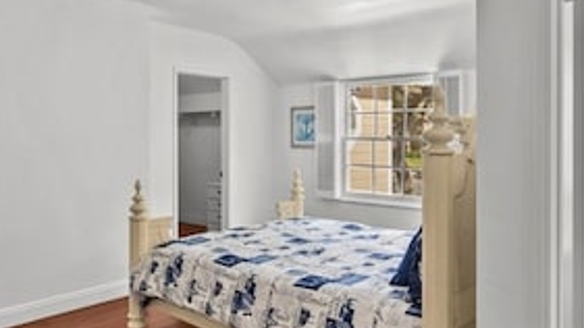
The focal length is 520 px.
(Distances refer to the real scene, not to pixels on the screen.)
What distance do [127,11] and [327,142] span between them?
246cm

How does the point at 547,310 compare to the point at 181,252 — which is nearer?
the point at 547,310

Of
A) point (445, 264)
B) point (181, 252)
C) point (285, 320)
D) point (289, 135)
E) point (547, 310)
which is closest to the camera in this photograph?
point (547, 310)

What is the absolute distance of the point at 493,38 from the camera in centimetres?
145

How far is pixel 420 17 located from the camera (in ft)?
13.4

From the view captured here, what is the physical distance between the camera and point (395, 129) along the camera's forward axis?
5408mm

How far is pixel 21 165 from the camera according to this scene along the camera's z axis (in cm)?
369

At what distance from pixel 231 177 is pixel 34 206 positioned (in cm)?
221

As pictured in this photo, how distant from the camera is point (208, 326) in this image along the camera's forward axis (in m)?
3.05

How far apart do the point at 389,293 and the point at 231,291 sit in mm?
922

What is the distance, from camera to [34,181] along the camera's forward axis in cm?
375

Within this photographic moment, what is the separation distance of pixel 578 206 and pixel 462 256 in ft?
2.32

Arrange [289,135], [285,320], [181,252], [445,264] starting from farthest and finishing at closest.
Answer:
[289,135] > [181,252] > [285,320] > [445,264]

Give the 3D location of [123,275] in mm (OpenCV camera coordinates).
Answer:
(-1363, 891, 4348)

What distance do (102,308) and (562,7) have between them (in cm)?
376

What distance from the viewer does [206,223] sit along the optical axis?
303 inches

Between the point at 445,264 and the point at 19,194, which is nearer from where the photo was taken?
the point at 445,264

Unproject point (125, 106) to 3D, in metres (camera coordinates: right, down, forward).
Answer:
(-1.35, -0.48, 4.27)

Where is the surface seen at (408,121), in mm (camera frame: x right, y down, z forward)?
(1210, -453, 5333)

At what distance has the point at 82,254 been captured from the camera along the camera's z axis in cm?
405

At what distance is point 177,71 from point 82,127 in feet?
3.99

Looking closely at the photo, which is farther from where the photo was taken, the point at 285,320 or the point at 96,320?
the point at 96,320

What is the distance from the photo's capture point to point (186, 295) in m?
3.12
